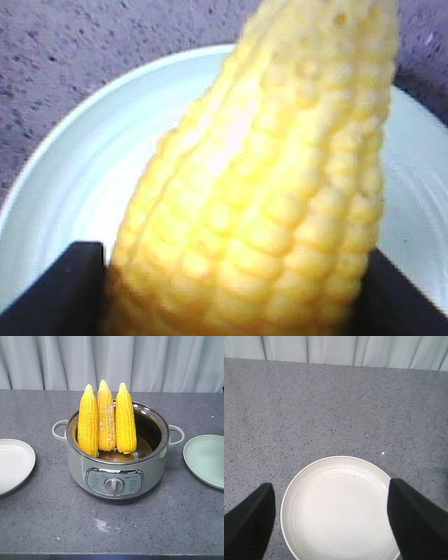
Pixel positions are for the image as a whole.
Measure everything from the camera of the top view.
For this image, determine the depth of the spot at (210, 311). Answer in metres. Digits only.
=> 0.098
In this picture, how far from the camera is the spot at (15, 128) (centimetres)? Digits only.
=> 29.6
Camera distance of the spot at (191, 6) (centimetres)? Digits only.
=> 29.1
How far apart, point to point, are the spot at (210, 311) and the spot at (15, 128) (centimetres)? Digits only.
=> 21.9
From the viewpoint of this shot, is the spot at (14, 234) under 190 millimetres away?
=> no
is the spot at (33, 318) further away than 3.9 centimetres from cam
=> yes
